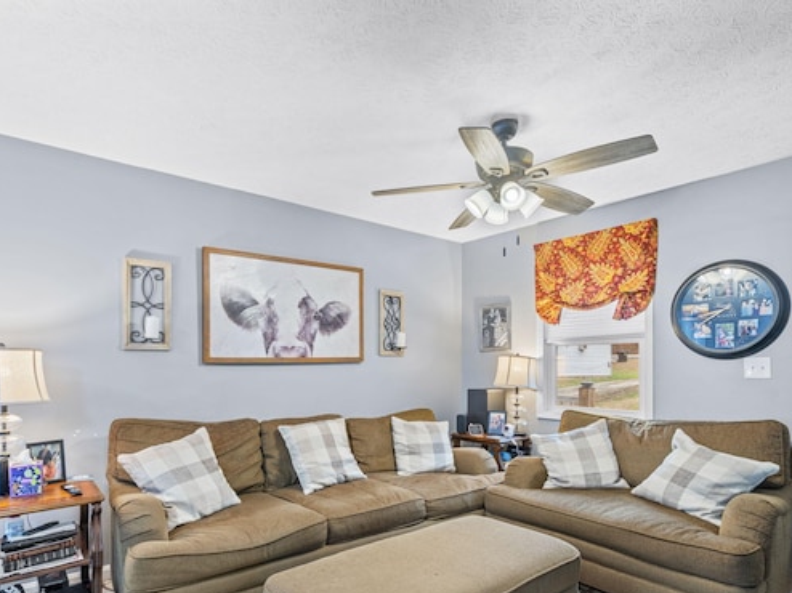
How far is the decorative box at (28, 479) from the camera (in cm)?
234.8
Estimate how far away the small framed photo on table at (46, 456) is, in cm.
265.0
